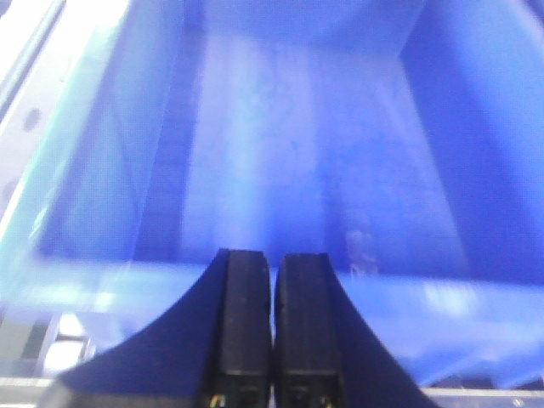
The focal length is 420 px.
1. please estimate depth for the spot at pixel column 337, row 310
No need to be exact.
About 4 inches.
2. So which is further, the spot at pixel column 346, row 382 or the spot at pixel column 512, row 70?
The spot at pixel column 512, row 70.
3. Determine whether the spot at pixel column 182, row 204 is positioned at a distance of less than 10 inches from the camera.
No.
4. depth check: the spot at pixel column 18, row 247 vs the spot at pixel column 314, row 287, which is farther
The spot at pixel column 18, row 247.
5. Compute the norm of the vector from the spot at pixel column 308, row 251 to the spot at pixel column 314, row 287. No need to be exact.
About 11 inches.
6. How far into the scene is the spot at pixel column 308, row 251, counting from the camera? No need to be exact.
About 15 inches.
7. what is distance between the spot at pixel column 346, row 382 and the spot at pixel column 182, row 204
No need to be exact.
About 13 inches.
